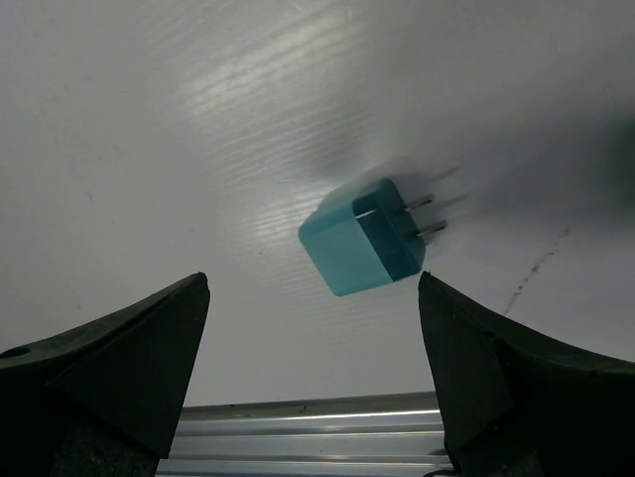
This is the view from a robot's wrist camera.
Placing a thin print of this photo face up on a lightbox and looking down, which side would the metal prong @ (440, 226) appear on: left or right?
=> right
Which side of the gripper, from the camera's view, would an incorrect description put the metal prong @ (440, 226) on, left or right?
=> left
